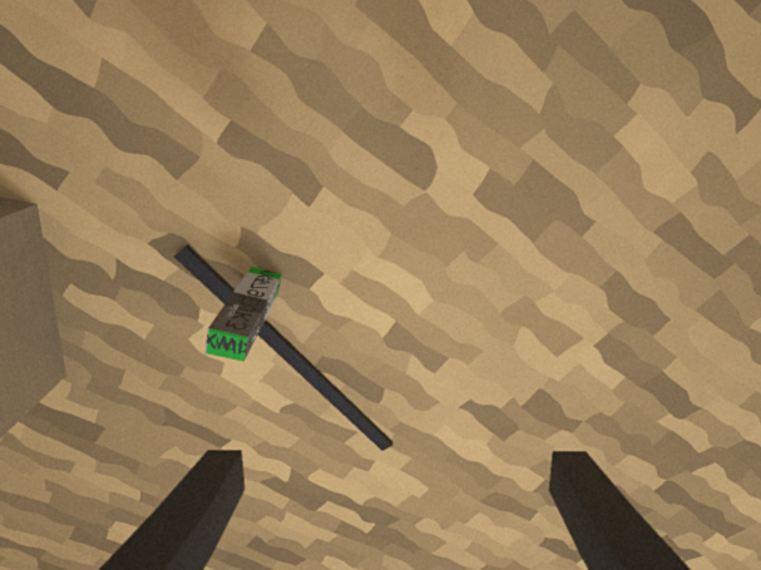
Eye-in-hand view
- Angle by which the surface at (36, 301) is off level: 90°
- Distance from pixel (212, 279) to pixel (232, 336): 7.5 cm
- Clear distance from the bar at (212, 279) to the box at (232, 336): 0.8 cm
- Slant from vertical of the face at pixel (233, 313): 0°
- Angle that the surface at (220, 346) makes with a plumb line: 90°
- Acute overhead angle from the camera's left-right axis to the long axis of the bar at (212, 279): 53°
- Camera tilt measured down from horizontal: 62°
